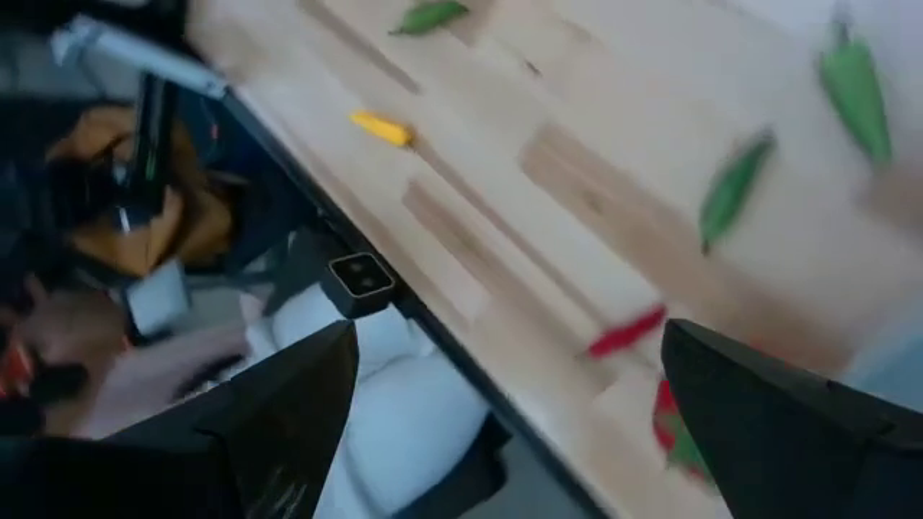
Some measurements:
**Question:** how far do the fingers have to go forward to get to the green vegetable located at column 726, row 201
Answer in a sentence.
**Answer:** That'd be 12.7 cm.

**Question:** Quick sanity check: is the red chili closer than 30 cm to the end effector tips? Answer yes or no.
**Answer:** Yes.

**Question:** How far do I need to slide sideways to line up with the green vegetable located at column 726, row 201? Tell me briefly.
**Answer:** Close to 11.4 cm right.

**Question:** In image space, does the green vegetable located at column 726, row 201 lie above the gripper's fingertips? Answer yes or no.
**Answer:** Yes.

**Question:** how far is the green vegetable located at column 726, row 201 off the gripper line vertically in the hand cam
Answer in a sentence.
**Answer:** You need 0.5 cm up.

